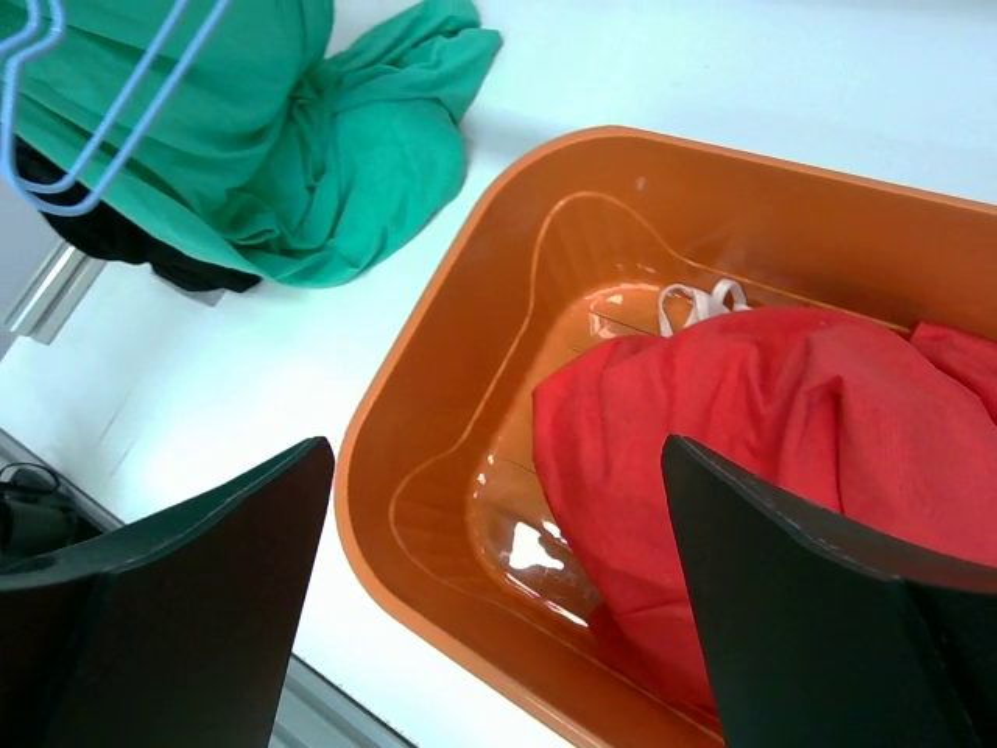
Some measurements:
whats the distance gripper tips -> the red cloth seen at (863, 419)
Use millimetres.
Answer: About 177 mm.
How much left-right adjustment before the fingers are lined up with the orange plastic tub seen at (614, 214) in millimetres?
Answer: 72 mm right.
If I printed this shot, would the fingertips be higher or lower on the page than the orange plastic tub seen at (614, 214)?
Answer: Lower.
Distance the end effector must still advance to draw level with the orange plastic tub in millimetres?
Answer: About 240 mm.
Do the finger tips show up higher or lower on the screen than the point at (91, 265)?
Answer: Lower.
